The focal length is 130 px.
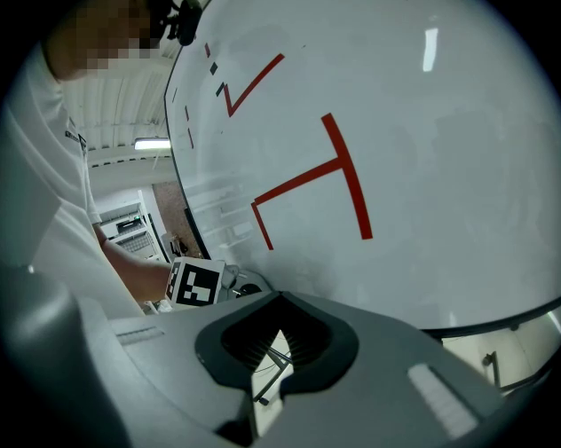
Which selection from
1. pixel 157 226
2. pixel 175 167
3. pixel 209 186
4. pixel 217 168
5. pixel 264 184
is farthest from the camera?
pixel 157 226

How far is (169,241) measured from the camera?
440.0 cm

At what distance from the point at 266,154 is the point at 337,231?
0.405ft

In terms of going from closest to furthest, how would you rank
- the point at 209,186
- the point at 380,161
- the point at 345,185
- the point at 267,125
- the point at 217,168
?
the point at 380,161
the point at 345,185
the point at 267,125
the point at 217,168
the point at 209,186

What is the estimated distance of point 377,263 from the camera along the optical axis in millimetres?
116

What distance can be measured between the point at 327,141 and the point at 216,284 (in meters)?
0.221

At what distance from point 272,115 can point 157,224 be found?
239.50 inches

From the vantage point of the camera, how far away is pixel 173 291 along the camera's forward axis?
13.0 cm

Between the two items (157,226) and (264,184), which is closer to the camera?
(264,184)

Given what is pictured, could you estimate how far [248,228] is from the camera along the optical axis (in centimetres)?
23.2

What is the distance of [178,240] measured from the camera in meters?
4.451

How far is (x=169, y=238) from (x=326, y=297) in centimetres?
614.2

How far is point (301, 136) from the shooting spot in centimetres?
12.0

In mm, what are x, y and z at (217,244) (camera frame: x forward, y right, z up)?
(365, -183, -59)

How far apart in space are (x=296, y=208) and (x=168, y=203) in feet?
18.728

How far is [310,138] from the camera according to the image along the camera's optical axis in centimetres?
11.6

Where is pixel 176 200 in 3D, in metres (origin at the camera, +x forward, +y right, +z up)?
(3.947, -3.617, 0.830)

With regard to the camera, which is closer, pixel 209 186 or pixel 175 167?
pixel 209 186

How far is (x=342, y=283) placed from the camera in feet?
0.497

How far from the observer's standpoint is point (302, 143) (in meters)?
0.123

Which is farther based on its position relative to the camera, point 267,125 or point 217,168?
point 217,168

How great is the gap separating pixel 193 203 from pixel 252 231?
0.972ft

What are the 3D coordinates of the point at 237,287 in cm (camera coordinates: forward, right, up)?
(21.7, -7.6, -11.2)
